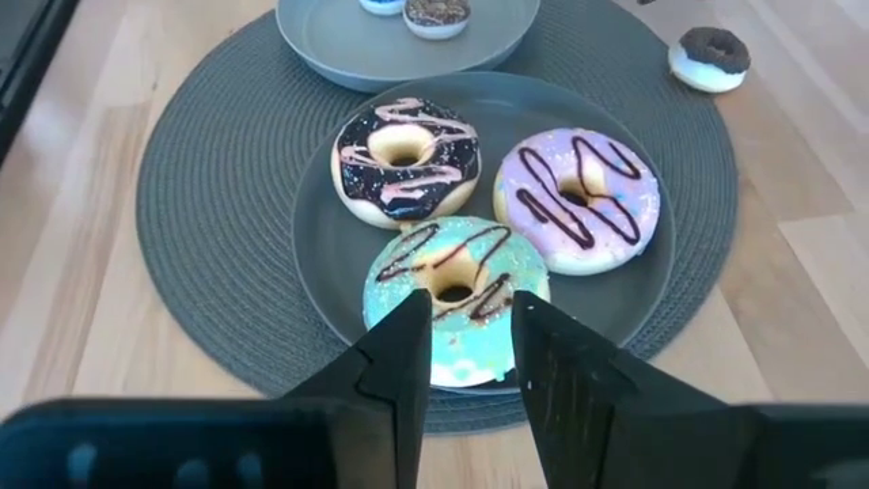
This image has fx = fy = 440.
If the small brown-iced donut at (713, 57) and the green donut at (455, 277) got mixed up and traded places, where would the small brown-iced donut at (713, 57) sit relative to the green donut at (455, 277) afterward, left or right?

left

Suppose the small brown-iced donut at (713, 57) stays put and the green donut at (455, 277) is blown away from it. Would the green donut at (455, 277) drift to the right in the photo?

no

